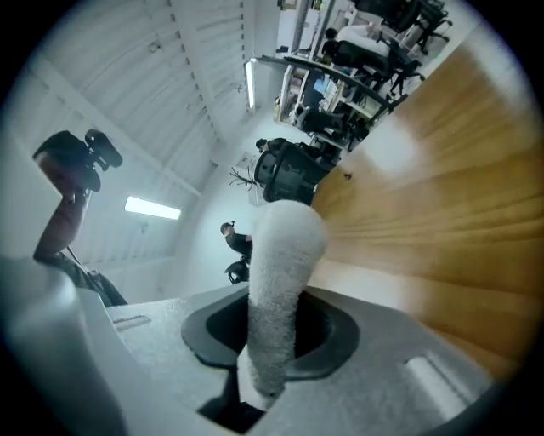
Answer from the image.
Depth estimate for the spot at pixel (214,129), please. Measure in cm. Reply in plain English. The range from the camera to the spot at pixel (214,129) is 250.2 cm.
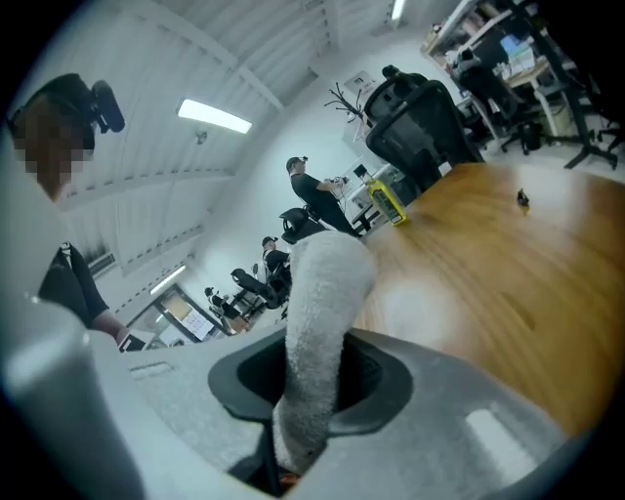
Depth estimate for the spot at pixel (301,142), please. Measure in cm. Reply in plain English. The range from the camera to the spot at pixel (301,142) is 226.5 cm.
